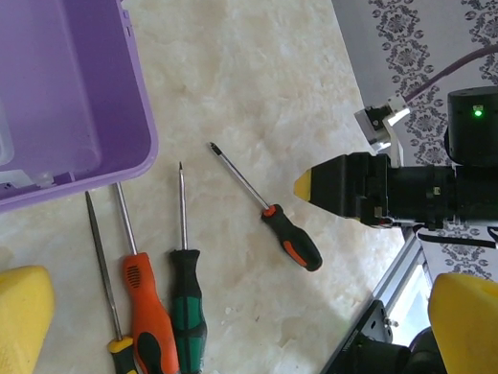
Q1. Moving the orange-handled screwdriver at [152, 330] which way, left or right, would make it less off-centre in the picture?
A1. right

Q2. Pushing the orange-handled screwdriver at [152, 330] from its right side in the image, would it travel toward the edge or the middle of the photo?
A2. the edge

